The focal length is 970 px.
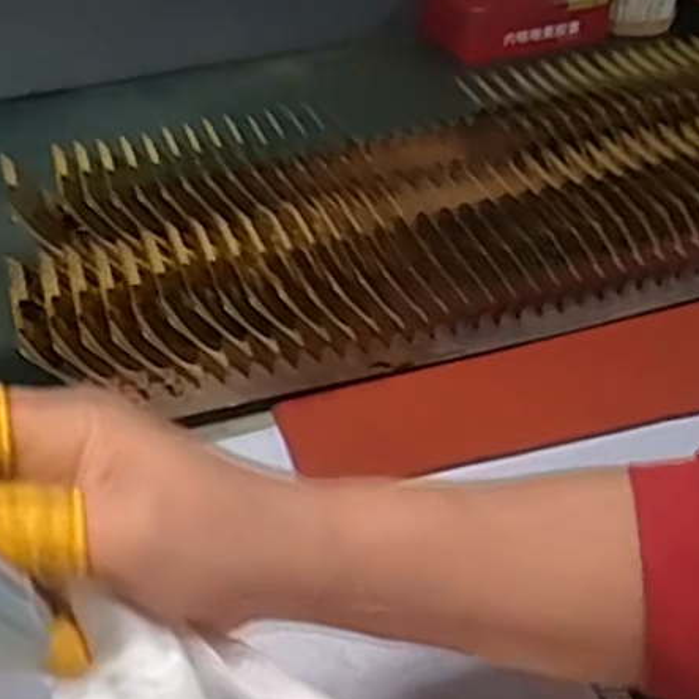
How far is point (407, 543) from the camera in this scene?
29.4cm

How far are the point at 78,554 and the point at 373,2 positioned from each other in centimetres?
87.0

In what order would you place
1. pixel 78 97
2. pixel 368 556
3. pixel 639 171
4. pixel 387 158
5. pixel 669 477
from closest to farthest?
pixel 368 556
pixel 669 477
pixel 639 171
pixel 387 158
pixel 78 97

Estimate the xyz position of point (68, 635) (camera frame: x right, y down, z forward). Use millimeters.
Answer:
(-76, 77, 265)

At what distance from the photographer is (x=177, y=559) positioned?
0.261 metres

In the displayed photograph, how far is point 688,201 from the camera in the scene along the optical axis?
0.579 metres

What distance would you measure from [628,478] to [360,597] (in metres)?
0.106

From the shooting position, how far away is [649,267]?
1.934 ft

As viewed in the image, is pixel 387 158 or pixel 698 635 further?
pixel 387 158

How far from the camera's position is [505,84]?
673 mm

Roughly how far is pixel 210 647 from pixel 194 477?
2.06 inches

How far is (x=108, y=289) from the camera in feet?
1.634

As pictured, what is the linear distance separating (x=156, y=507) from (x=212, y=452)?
32 mm

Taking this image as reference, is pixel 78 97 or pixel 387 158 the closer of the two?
pixel 387 158

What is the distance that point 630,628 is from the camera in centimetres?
31.2

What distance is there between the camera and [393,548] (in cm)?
29.2

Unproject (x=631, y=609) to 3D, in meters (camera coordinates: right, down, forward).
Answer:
(0.088, 0.081, 0.310)

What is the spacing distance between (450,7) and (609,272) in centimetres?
46.8

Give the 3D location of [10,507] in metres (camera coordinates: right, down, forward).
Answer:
(-0.085, 0.039, 0.244)

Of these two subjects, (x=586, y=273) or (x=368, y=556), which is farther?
(x=586, y=273)

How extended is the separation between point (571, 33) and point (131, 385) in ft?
2.075

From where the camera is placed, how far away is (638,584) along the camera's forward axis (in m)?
0.311

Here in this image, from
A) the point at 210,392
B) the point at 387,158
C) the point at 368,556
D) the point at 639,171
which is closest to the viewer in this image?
the point at 368,556
